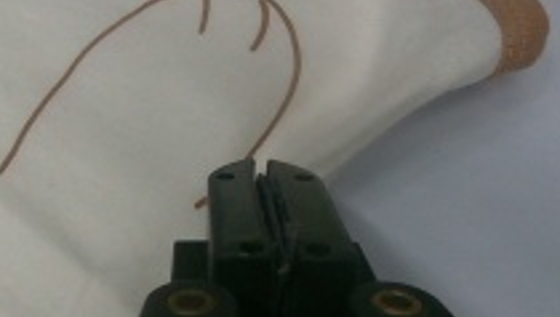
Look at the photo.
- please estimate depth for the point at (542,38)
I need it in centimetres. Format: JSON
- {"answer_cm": 13.6}
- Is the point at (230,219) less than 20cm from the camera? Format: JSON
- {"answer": true}
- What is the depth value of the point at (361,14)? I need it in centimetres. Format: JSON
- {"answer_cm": 13.7}
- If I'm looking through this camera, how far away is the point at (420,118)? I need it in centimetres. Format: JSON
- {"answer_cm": 11.7}
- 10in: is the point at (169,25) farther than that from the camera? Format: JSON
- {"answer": false}
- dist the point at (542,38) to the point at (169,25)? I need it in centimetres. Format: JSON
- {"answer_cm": 8.2}
